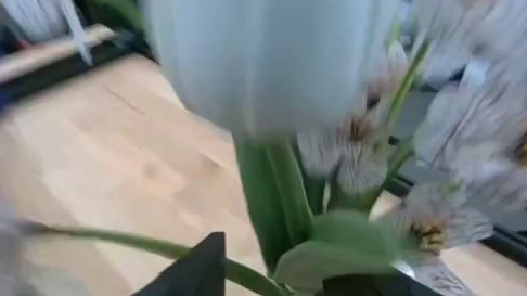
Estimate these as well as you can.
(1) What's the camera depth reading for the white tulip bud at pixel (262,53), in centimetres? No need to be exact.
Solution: Approx. 6 cm
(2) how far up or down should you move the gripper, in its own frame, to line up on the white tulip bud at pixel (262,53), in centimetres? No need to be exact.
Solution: 6 cm up
